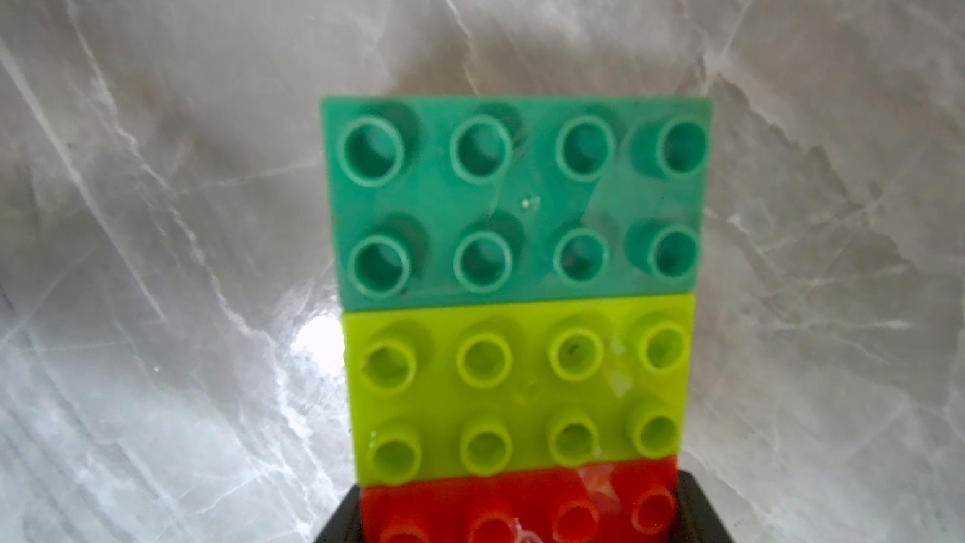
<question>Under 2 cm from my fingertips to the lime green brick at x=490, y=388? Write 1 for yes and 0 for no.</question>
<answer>0</answer>
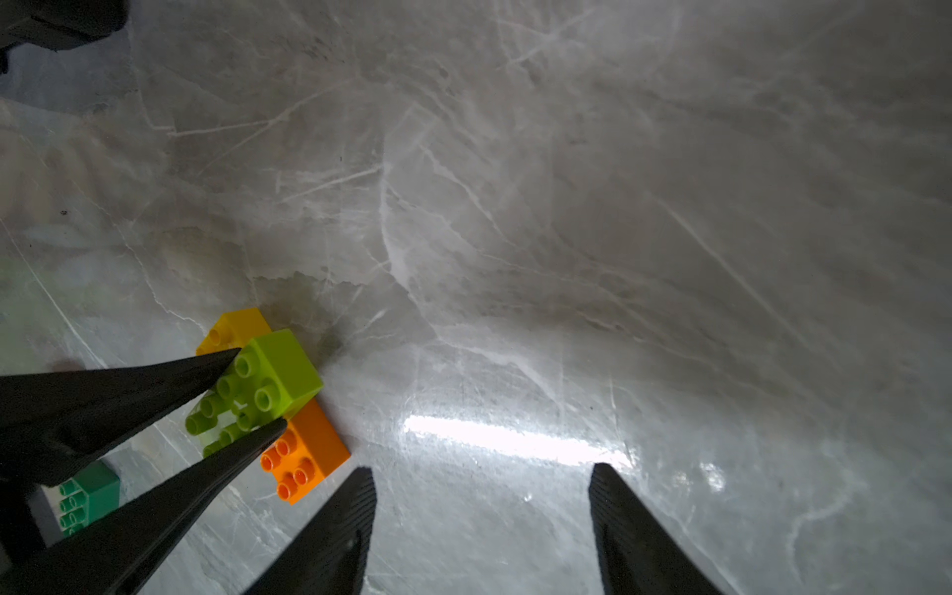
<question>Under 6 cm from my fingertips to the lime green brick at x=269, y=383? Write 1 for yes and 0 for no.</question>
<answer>0</answer>
